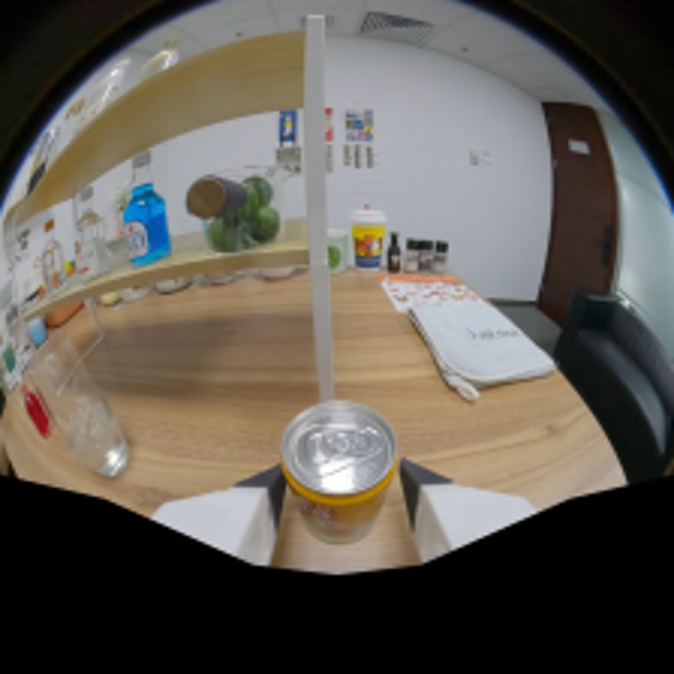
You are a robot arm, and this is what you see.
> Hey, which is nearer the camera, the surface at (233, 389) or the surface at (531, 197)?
the surface at (233, 389)
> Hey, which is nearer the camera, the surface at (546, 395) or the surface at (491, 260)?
the surface at (546, 395)
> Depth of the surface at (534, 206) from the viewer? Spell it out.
six feet
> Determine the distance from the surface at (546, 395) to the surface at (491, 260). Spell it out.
seven feet
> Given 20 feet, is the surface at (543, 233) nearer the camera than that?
yep
